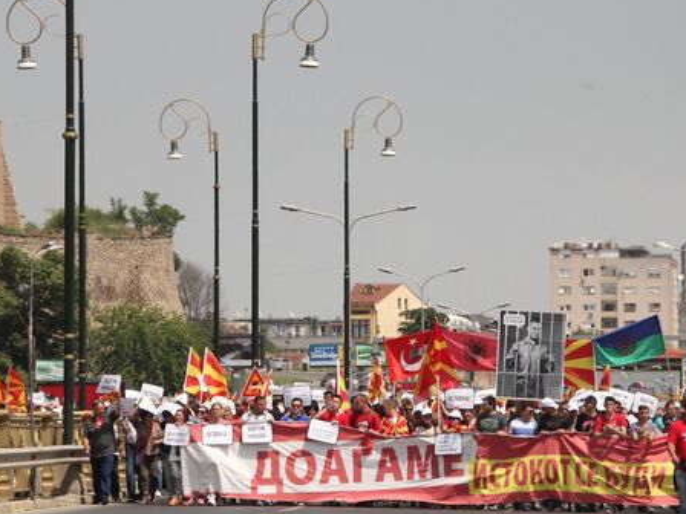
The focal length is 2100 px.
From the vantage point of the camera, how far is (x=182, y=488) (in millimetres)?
31569

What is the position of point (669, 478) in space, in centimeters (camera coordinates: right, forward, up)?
(470, 3015, -318)

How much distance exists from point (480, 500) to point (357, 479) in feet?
6.15

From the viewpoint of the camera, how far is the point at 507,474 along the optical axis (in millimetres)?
30604

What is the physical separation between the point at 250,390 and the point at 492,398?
1085cm

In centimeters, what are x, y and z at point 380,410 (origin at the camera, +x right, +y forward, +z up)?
(58, 3268, -240)

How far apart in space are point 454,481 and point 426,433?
0.85m

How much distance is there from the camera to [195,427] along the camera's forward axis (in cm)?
3174

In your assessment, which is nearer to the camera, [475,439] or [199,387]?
[475,439]

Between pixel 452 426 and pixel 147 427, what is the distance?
4.82m

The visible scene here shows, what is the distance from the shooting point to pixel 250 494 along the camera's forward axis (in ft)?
103

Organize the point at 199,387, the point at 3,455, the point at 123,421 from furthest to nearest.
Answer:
the point at 199,387, the point at 123,421, the point at 3,455

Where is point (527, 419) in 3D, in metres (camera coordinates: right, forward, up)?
(2.76, 31.42, -2.44)

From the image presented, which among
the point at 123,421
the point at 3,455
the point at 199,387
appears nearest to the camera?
the point at 3,455

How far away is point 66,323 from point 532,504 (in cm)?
749

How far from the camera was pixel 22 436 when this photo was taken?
103ft

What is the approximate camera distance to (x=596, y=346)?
126 ft

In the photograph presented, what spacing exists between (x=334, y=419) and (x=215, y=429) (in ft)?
6.44

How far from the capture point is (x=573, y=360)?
36.9 metres

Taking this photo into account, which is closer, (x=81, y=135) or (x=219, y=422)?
(x=219, y=422)

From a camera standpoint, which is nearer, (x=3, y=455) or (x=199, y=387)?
(x=3, y=455)

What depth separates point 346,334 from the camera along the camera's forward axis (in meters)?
61.5

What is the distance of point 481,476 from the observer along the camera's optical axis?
3076 centimetres
